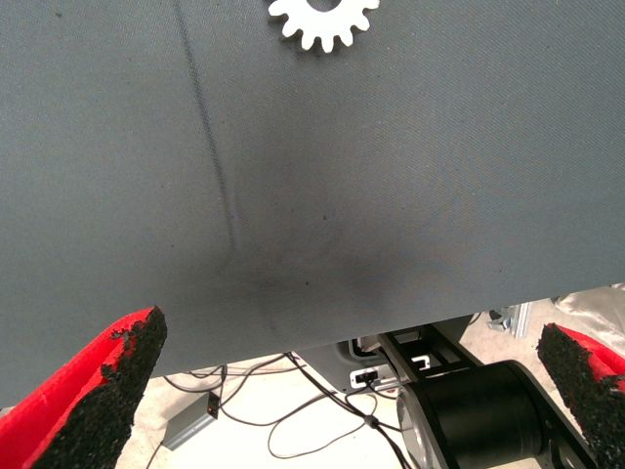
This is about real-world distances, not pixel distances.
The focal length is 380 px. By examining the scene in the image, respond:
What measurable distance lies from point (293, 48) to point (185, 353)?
0.163 meters

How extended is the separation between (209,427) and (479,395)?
1125 mm

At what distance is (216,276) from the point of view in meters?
0.191

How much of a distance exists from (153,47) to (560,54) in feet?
0.581

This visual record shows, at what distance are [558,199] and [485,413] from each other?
35.1cm

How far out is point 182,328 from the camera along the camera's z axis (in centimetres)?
20.0

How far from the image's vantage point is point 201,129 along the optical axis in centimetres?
16.2

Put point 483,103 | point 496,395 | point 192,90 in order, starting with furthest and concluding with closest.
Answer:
1. point 496,395
2. point 483,103
3. point 192,90

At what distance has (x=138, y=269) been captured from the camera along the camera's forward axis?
183 millimetres

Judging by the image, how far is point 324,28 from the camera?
133 millimetres

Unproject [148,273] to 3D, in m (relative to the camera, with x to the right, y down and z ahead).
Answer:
(-0.083, 0.017, 0.185)

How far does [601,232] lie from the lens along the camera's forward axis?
216 millimetres

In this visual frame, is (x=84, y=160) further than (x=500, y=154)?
No

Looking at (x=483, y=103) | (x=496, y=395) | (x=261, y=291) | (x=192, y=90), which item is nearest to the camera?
(x=192, y=90)

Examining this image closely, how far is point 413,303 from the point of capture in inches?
8.50

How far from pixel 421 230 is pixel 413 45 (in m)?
0.087

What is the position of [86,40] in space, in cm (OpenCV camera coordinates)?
(-8.9, -7.5, 14.3)

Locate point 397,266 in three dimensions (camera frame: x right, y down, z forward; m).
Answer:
(0.042, 0.015, 0.205)

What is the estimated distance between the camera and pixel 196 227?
179 millimetres

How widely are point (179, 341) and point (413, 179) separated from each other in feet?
0.488

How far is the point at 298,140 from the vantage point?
6.70 inches

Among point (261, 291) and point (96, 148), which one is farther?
point (261, 291)
